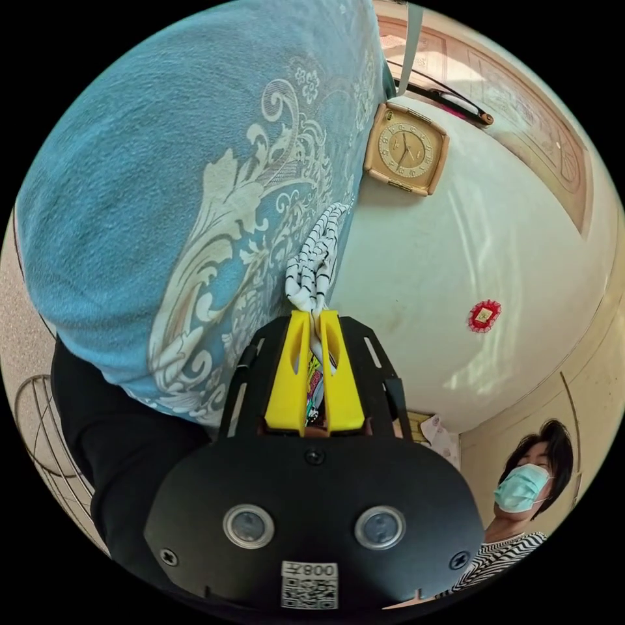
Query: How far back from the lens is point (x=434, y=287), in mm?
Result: roughly 1542 millimeters
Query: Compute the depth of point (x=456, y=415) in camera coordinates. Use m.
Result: roughly 2.822 meters
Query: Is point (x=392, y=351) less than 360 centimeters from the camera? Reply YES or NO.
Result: YES
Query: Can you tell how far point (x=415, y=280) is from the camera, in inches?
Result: roughly 61.9 inches
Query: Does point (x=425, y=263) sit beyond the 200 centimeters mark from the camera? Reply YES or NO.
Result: NO
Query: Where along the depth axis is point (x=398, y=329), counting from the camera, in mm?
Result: roughly 1981 millimeters
